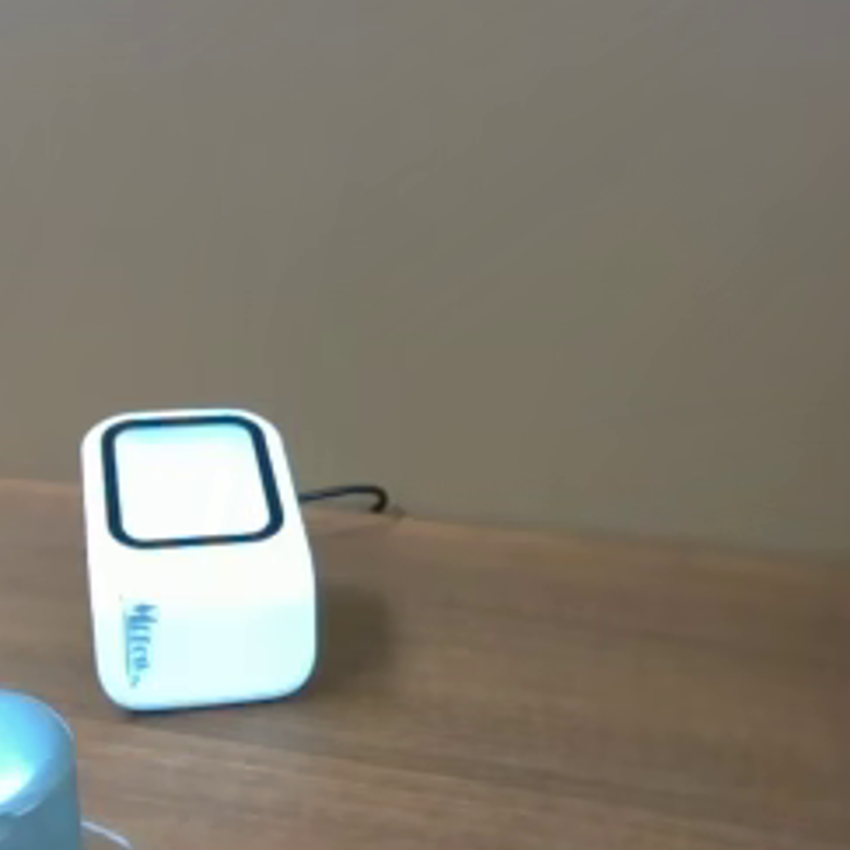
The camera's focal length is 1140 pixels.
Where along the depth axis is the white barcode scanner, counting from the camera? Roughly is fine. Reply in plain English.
From the lens, the white barcode scanner is about 46 centimeters away.
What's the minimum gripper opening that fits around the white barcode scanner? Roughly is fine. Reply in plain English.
A gripper closing on the white barcode scanner needs an opening of about 9 centimeters.
